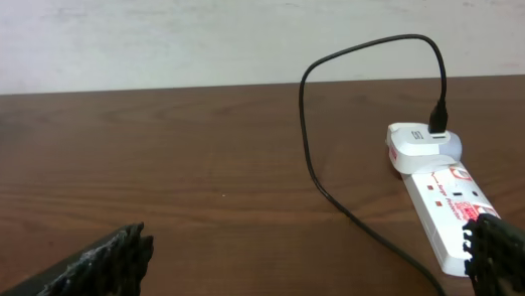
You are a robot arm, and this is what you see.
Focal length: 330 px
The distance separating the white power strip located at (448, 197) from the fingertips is twenty-five centimetres.
